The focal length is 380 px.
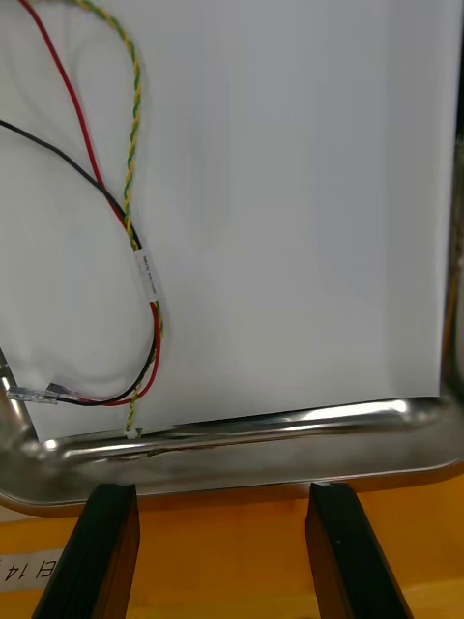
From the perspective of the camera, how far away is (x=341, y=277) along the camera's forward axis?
169 millimetres

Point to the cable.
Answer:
[136,241]

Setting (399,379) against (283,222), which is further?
(399,379)

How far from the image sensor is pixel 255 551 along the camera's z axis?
181 millimetres

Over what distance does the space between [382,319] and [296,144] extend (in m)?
0.087

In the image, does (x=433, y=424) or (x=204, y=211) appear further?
(x=433, y=424)

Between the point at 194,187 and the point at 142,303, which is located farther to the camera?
the point at 142,303

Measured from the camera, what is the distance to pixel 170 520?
8.49 inches

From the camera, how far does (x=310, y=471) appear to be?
0.182m

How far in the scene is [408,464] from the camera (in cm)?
17.7

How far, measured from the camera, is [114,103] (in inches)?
5.63

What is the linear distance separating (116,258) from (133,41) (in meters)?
0.082

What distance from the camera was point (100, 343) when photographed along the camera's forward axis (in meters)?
0.184

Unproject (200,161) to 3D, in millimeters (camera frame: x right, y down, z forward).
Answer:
(-9, -59, 151)

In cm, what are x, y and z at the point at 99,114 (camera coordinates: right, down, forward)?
(-4.8, -7.4, 14.5)

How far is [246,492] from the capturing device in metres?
0.182

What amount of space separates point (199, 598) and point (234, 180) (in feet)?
0.578

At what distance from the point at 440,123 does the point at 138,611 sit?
9.23 inches
